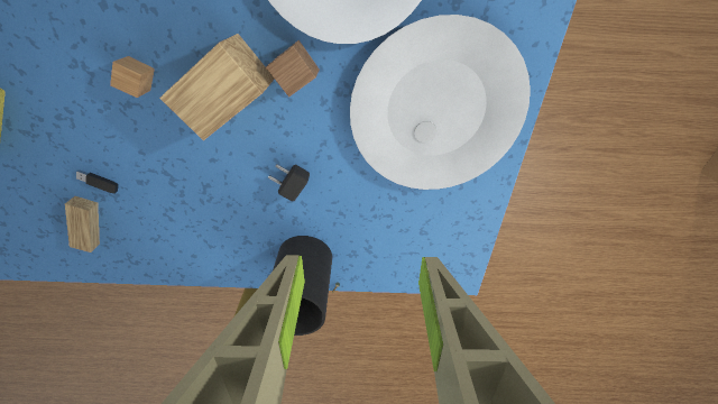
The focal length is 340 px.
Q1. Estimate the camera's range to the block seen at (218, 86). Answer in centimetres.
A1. approx. 30.9 cm

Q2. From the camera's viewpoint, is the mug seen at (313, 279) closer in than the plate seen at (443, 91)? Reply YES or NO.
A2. NO

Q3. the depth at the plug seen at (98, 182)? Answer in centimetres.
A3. approx. 42.3 cm

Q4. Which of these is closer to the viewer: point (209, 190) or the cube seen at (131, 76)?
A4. the cube seen at (131, 76)

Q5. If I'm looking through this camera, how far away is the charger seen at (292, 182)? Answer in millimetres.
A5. approx. 398 mm

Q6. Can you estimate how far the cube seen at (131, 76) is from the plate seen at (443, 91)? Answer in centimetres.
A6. approx. 31.4 cm

